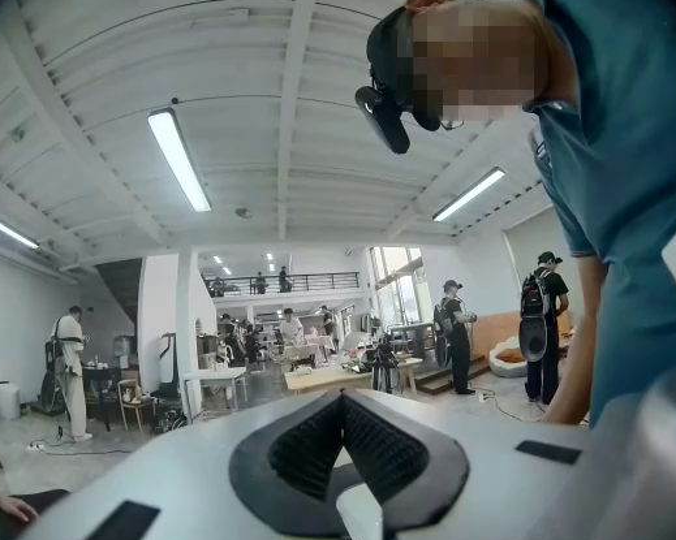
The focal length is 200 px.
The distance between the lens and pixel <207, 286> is 172 in.
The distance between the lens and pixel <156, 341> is 100 in.
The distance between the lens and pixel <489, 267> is 141 in.
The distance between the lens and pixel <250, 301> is 175 in.
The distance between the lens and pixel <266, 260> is 178 in.
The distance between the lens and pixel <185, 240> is 107 in.
